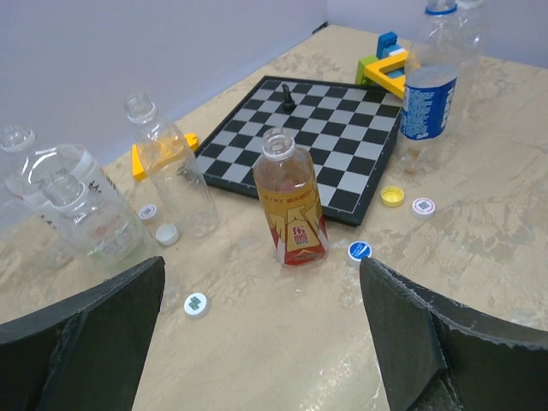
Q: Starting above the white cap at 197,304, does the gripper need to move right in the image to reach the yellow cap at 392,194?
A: yes
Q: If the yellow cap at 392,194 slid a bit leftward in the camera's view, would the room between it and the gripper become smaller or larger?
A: smaller
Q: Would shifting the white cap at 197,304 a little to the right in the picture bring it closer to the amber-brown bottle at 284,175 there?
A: yes
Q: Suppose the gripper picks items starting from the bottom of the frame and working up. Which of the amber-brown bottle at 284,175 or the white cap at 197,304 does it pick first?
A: the white cap
